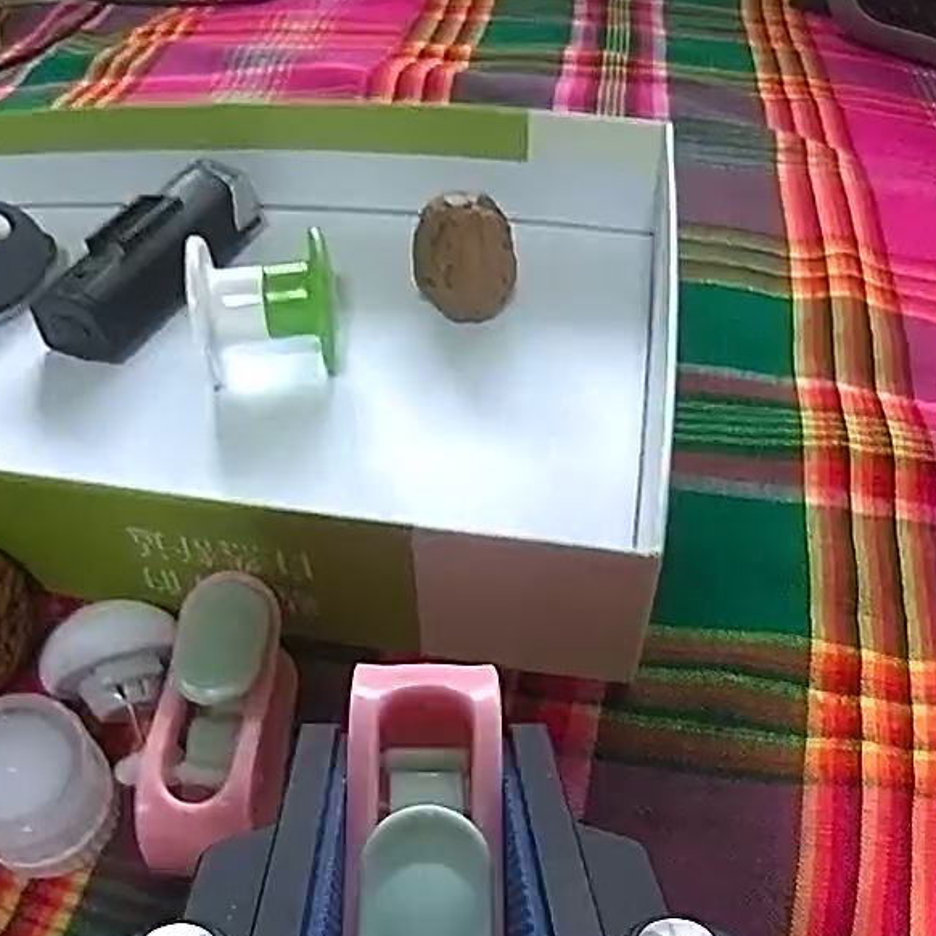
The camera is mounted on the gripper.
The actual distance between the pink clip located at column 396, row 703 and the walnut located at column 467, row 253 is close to 13.4 cm.
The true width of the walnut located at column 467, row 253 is 2.3 cm.
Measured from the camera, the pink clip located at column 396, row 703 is 11.4 cm away.
